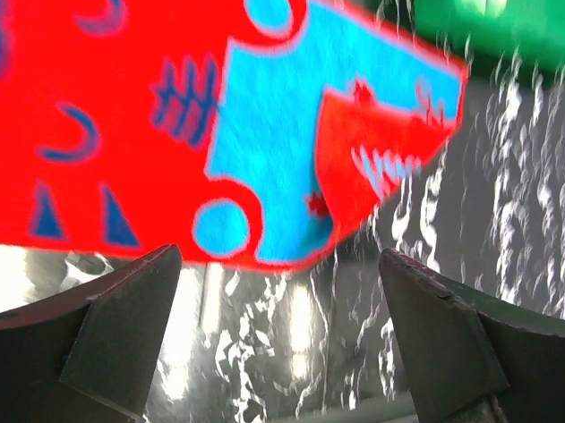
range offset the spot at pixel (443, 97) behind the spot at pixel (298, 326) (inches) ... 2.8
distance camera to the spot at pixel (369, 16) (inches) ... 13.5
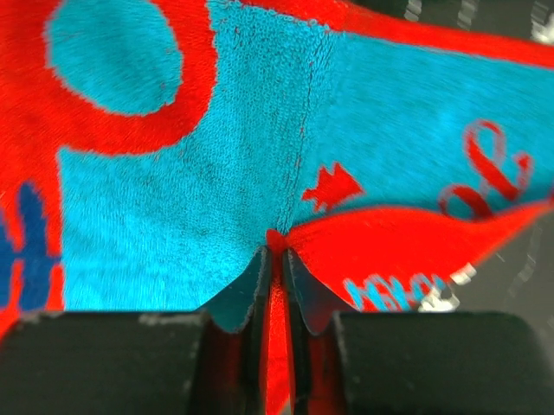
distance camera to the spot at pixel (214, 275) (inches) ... 6.6
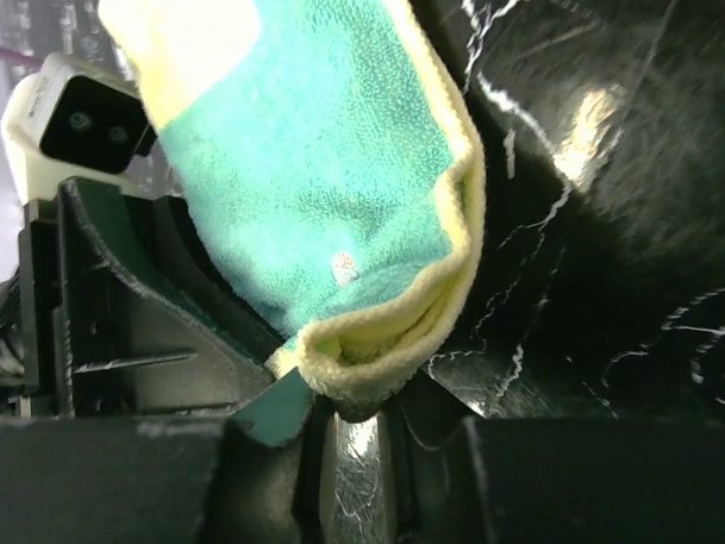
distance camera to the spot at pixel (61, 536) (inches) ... 1.1
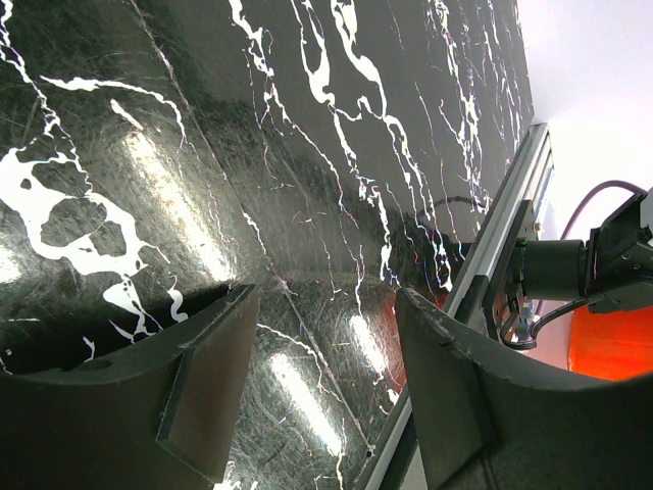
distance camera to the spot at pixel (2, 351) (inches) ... 3.7
